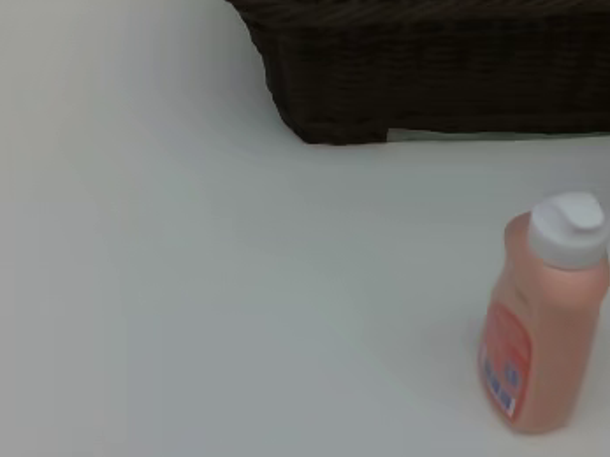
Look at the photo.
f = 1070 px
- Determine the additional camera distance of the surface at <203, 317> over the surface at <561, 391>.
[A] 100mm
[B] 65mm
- B
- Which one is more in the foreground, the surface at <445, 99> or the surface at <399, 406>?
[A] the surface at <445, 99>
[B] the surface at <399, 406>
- B
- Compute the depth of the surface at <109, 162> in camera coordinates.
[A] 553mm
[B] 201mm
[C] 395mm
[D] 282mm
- A
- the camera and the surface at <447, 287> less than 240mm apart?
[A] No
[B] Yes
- A
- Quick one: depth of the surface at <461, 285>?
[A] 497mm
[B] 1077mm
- A
